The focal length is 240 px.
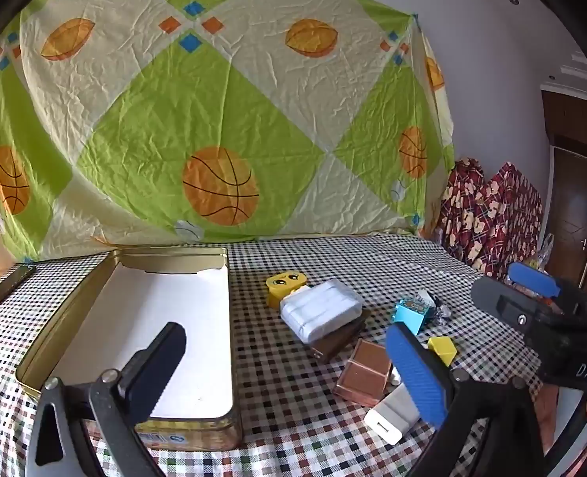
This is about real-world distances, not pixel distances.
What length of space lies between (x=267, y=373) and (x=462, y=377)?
183 millimetres

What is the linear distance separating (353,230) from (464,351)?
435 millimetres

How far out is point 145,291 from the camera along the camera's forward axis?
0.960 feet

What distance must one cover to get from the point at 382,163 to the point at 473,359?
52.4cm

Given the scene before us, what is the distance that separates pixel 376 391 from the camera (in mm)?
168

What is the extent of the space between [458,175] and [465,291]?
1.978 ft

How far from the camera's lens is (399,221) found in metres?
0.678

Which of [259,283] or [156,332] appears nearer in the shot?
[156,332]

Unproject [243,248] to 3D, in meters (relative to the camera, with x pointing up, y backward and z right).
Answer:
(-0.022, -0.501, -0.106)

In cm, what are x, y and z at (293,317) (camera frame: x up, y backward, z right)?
(-8.0, -23.5, 0.0)

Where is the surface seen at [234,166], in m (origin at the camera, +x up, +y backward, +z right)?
(0.143, -0.450, -0.114)

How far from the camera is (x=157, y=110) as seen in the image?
1.140ft

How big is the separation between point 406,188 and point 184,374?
2.308ft

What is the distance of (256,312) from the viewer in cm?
29.5

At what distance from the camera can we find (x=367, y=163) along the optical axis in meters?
0.577

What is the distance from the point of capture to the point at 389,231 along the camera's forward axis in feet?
2.207

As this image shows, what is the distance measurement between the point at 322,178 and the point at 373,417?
48.3cm

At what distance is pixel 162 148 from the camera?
0.378 metres

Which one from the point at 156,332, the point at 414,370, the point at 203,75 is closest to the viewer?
the point at 414,370

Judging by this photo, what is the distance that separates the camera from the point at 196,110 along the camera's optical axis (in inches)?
15.03

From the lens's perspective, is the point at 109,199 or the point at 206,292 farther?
the point at 109,199

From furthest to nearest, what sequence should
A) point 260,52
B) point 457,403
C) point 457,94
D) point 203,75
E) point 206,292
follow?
point 457,94, point 260,52, point 203,75, point 206,292, point 457,403

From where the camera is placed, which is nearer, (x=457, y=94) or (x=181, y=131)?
(x=181, y=131)
